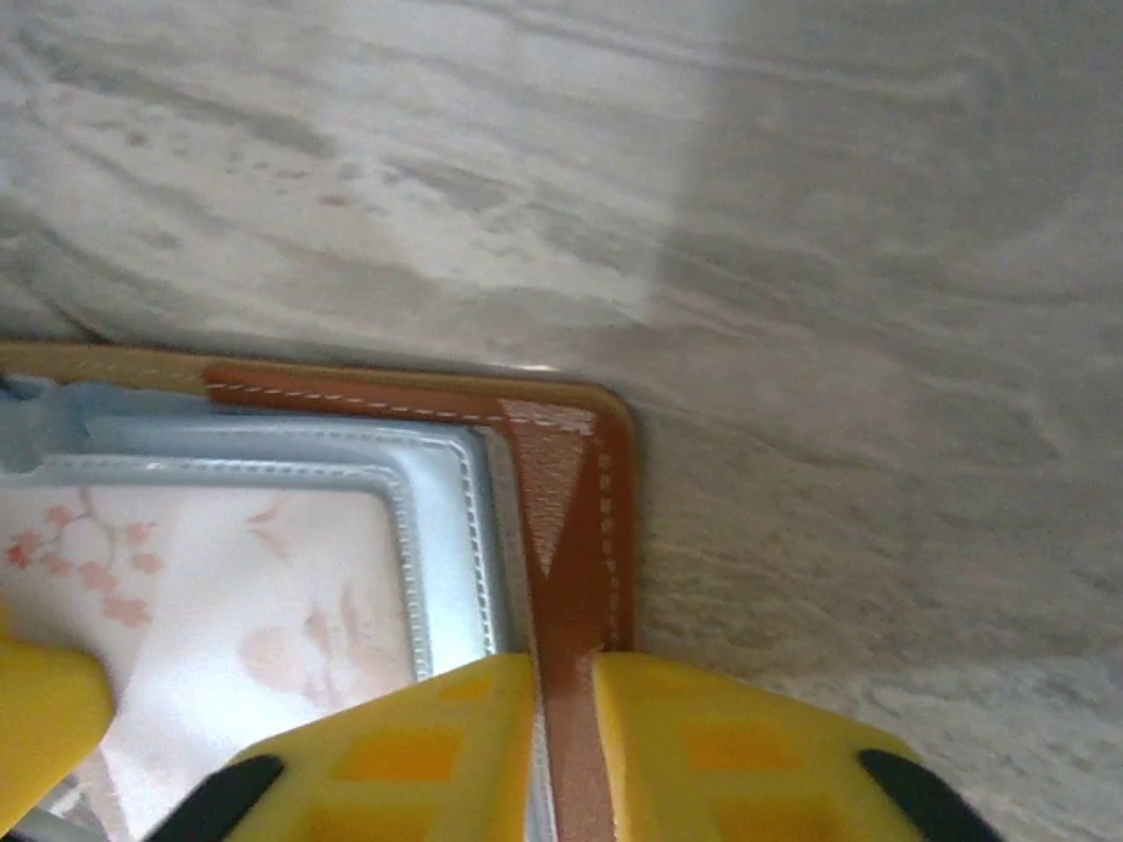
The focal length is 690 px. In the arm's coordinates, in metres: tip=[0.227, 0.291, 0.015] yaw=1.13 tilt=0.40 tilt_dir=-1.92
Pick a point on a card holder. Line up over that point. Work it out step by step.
Card holder: at (578, 527)
Going straight down, the gripper lands at: (571, 681)
Gap right in the image ≈ 0.002 m
Gap up in the image ≈ 0.026 m
Image right, in the arm's axes = (cos(yaw), sin(yaw)) = (cos(1.13), sin(1.13)) = (0.427, 0.904)
Image up, in the arm's axes = (-sin(yaw), cos(yaw)) = (-0.904, 0.427)
Move = gap right × image right + gap up × image up = 0.002 × (0.427, 0.904) + 0.026 × (-0.904, 0.427) = (-0.023, 0.013) m
New position = tip + move = (0.227, 0.291) + (-0.023, 0.013) = (0.204, 0.304) m
Distance to move = √((-0.023)² + 0.013²) = 0.026 m
Lined up before the move (within 0.02 m)? 0.026 ≥ 0.02, so no
